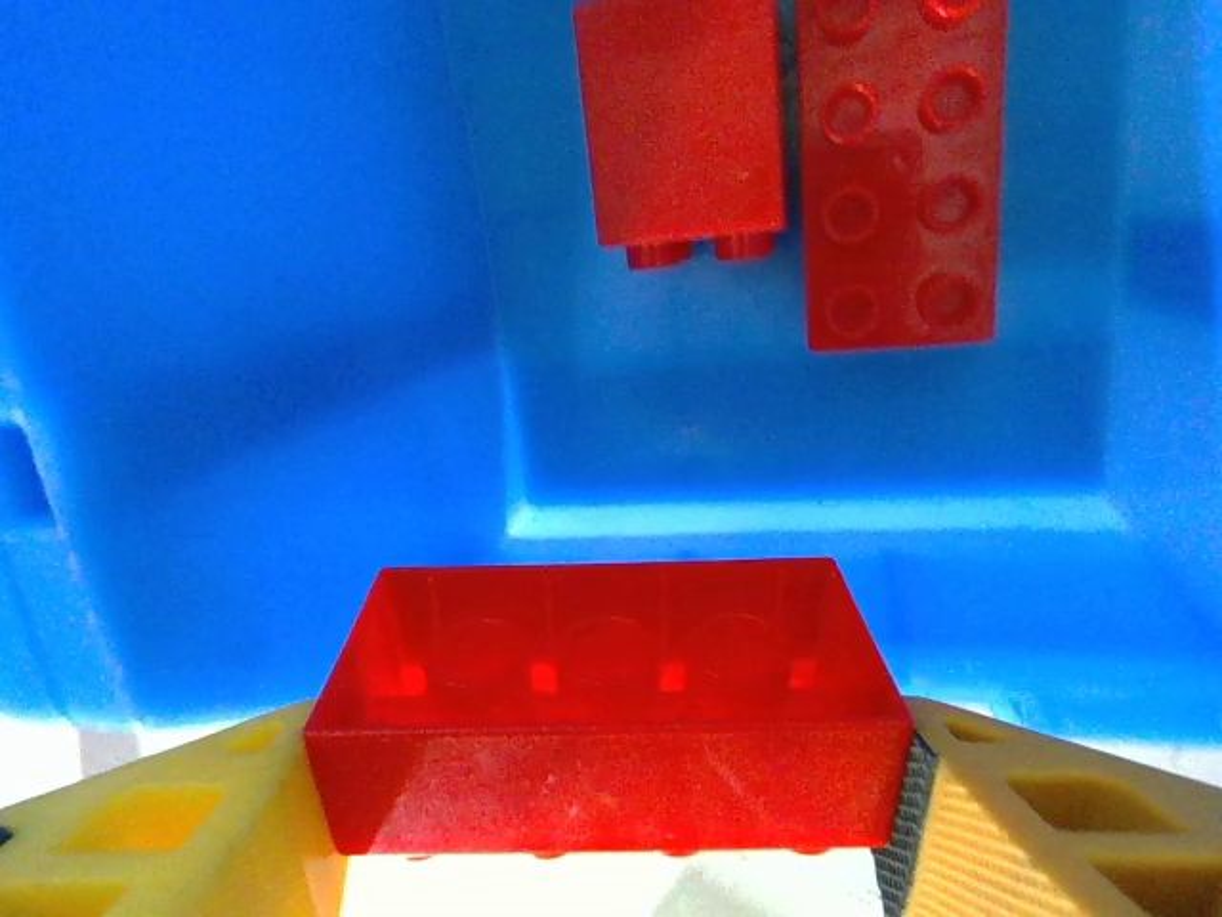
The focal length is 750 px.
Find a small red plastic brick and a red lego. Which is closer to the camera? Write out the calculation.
Small red plastic brick: at (617, 705), depth ≈ 8.0 cm
Red lego: at (902, 77), depth ≈ 11.9 cm
Compare the depths: 8.0 < 11.9
Closer: small red plastic brick
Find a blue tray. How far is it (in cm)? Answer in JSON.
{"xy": [325, 339], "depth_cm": 11.7}
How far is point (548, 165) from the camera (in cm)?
16.0
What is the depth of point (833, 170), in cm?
12.6
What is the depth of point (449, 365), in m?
0.154
